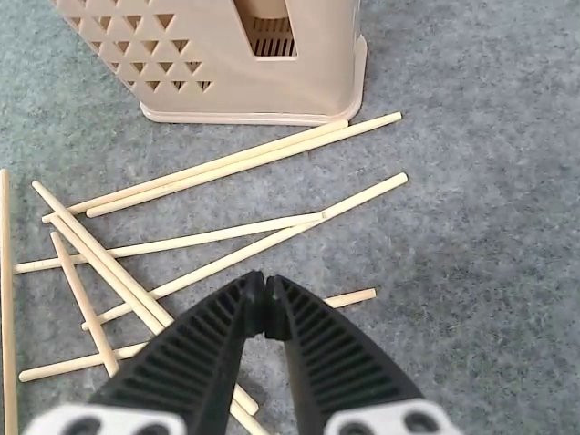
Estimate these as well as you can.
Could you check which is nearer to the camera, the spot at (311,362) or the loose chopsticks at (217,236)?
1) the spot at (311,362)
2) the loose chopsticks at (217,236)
1
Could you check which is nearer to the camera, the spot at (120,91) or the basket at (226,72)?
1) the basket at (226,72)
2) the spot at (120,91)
1
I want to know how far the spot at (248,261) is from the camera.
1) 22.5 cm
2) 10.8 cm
1
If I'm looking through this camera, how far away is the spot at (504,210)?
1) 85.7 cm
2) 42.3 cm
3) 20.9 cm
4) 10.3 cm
3
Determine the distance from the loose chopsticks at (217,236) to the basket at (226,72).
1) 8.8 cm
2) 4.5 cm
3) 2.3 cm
1
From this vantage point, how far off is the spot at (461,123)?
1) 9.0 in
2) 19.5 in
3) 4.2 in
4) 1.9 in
1
